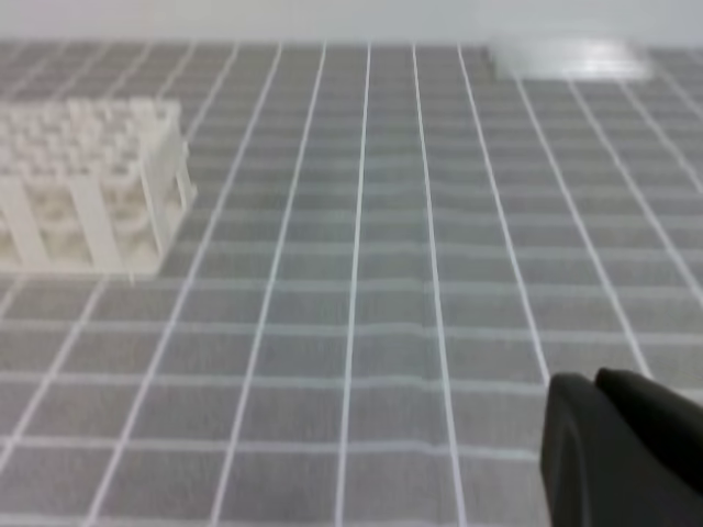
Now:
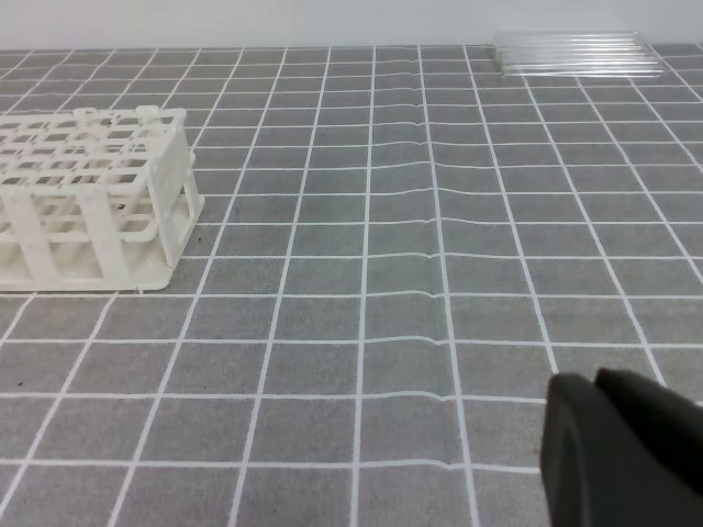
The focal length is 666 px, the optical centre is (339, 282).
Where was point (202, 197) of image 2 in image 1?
[195, 189]
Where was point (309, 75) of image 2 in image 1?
[303, 71]
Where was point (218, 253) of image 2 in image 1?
[208, 243]
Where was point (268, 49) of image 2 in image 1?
[263, 44]
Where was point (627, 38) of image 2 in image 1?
[619, 44]
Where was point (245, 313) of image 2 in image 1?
[235, 300]
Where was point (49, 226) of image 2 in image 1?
[42, 215]
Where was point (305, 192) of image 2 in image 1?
[298, 186]
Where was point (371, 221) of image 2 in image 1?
[363, 214]
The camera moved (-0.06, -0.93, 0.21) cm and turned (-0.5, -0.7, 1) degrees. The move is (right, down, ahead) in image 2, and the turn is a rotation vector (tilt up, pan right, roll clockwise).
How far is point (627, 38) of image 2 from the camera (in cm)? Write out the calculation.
Same point in image 1: (619, 44)
Lens distortion: small
With the camera's turn undone = (619, 44) rotated by (0.5, 0.7, -1) degrees = (625, 31)
Parallax in y = 31 − 38 = -7 px, too small to triangulate
Depth ≈ 69.6 cm
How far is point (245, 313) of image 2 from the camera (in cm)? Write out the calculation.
Same point in image 1: (235, 300)
Lens distortion: small
With the camera's turn undone = (235, 300) rotated by (0.5, 0.7, -1) degrees = (244, 296)
Parallax in y = 296 − 313 = -17 px
Pixels from centre = 296 − 282 = 14 px
Depth = (focal length × move down − pixels from centre × move ahead) ÷ parallax = (666 × (-0.93) − 14 × 0.21) ÷ (-17) = (-619.38 − 2.94) ÷ (-17) = -622.32 ÷ (-17) = 36.6 cm
